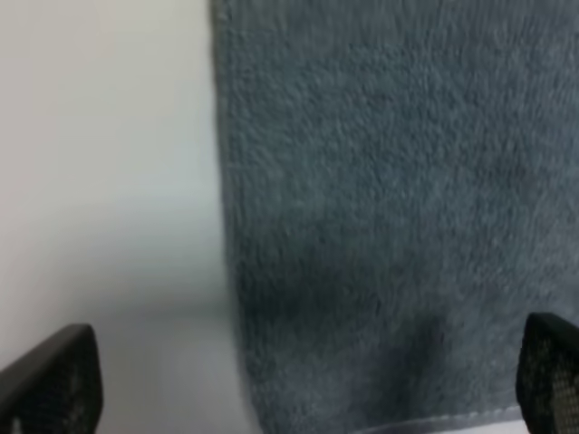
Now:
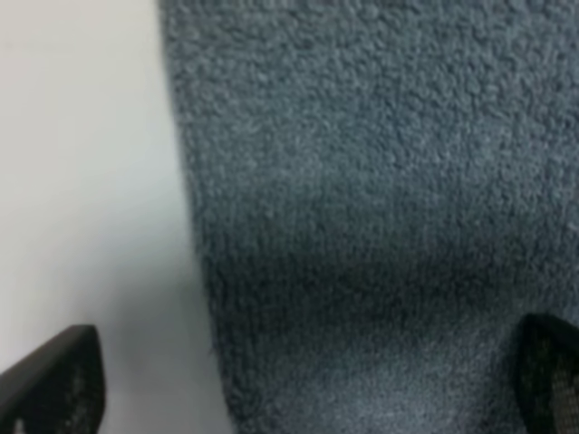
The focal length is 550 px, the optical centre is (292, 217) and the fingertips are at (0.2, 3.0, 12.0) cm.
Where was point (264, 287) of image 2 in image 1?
[281, 283]
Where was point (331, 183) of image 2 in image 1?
[331, 210]
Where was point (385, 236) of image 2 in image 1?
[367, 248]
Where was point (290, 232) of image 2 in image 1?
[301, 244]
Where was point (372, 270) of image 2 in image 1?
[357, 271]
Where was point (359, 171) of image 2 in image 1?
[351, 202]
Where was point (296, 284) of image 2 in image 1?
[303, 280]
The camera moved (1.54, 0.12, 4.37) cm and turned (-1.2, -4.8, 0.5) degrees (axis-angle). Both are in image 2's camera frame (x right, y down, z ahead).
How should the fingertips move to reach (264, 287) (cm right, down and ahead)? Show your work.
Same point in image 1: (281, 283)
Lens distortion: small
Without the rotation = (281, 283) rotated by (1.2, 4.8, -0.5) degrees = (328, 271)
Parallax in x = 328 - 264 = 64 px
Pixels from centre = 328 - 292 = 36 px
Depth = (focal length * move right - pixels from centre * move ahead) / parallax = (550 * 1.54 - 36 * 4.37) / 64 = (847 - 157.32) / 64 = 689.68 / 64 = 10.8 cm
Right of the camera = (x - centre x) * depth / focal length = (264 - 292) * 10.8 / 550 = -0.5 cm
Down from the camera = (y - centre y) * depth / focal length = (287 - 217) * 10.8 / 550 = 1.4 cm
From the fingertips = (right, down, depth) - fingertips = (-0.5, 1.4, 10.8) - (0.2, 3.0, 12.0) = (-0.7, -1.6, -1.2) cm
Between the fingers? no
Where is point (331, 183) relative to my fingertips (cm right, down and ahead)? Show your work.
Same point in image 1: (331, 210)
Lens distortion: small
Without the rotation = (331, 210) rotated by (1.2, 4.8, -0.5) degrees = (378, 198)
Parallax in x = 378 - 331 = 47 px
Pixels from centre = 378 - 292 = 86 px
Depth = (focal length * move right - pixels from centre * move ahead) / parallax = (550 * 1.54 - 86 * 4.37) / 47 = (847 - 375.82) / 47 = 471.18 / 47 = 10.0 cm
Right of the camera = (x - centre x) * depth / focal length = (331 - 292) * 10.0 / 550 = 0.7 cm
Down from the camera = (y - centre y) * depth / focal length = (183 - 217) * 10.0 / 550 = -0.6 cm
From the fingertips = (right, down, depth) - fingertips = (0.7, -0.6, 10.0) - (0.2, 3.0, 12.0) = (0.5, -3.6, -2.0) cm
Between the fingers? no
